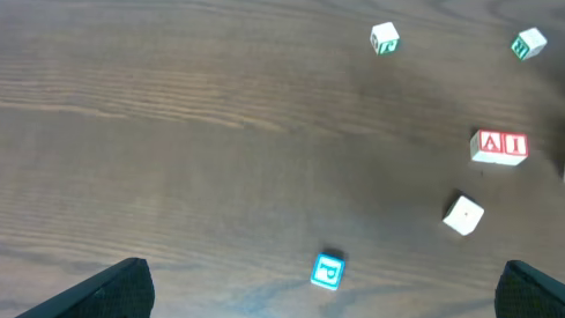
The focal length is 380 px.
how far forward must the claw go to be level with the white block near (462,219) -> 277 millimeters
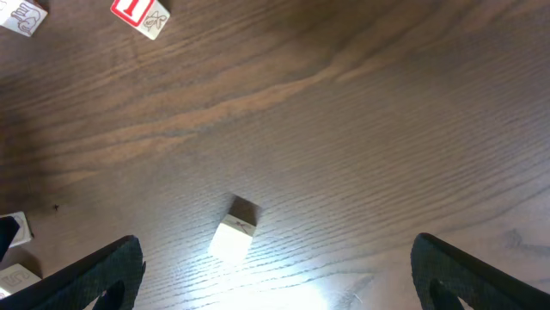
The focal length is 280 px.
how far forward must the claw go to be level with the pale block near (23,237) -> 144 millimeters
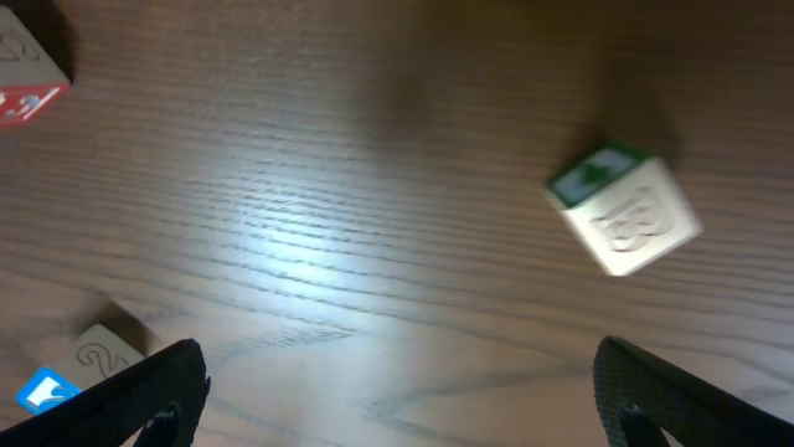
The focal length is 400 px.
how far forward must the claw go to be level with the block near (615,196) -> 44 millimeters
